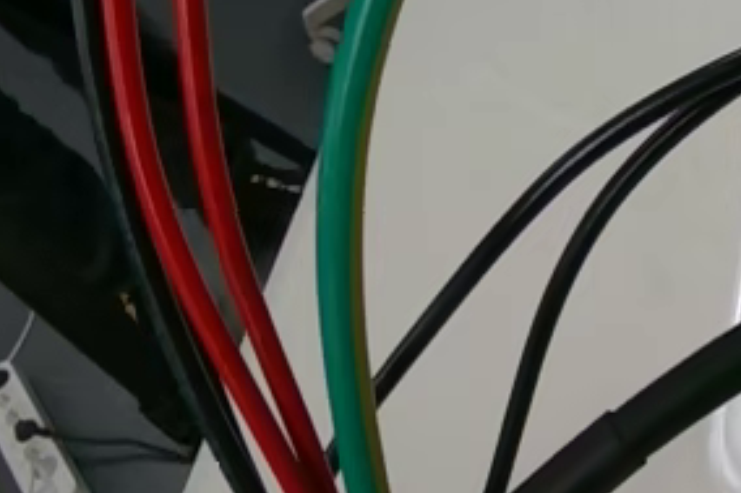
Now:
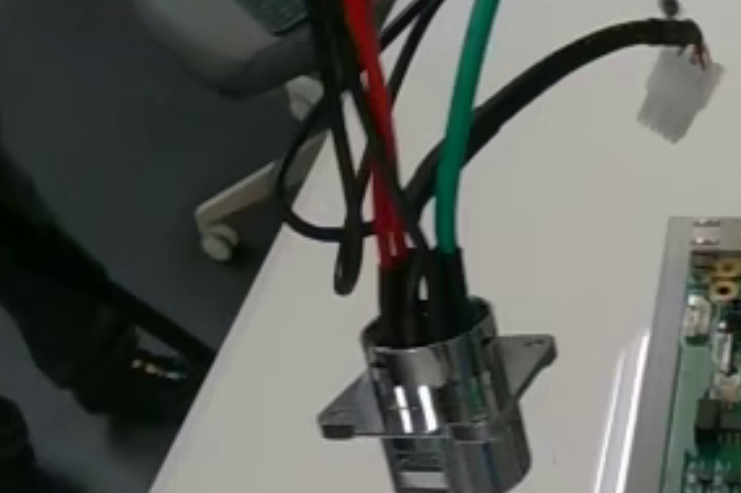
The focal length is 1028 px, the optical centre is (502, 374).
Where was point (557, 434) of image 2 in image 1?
[693, 221]
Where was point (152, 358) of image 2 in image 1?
[272, 172]
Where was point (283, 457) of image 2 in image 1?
[393, 264]
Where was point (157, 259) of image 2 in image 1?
[268, 70]
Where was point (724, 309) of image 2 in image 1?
out of view
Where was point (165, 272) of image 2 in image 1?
[277, 83]
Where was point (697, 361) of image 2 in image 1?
out of view
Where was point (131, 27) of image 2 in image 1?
out of view
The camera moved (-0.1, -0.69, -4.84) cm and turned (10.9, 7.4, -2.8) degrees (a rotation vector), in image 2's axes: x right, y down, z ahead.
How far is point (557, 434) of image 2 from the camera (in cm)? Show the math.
Match in image 1: (693, 221)
Lens distortion: small
With the camera's turn undone = (693, 221) rotated by (-10.9, -7.4, 2.8) degrees = (559, 425)
Shift in y = 425 - 434 = -9 px, too small to triangulate
Depth by eye ≈ 50.5 cm
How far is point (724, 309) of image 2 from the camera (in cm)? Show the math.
Match in image 1: out of view, so can't triangulate
Depth by eye ≈ 34.0 cm
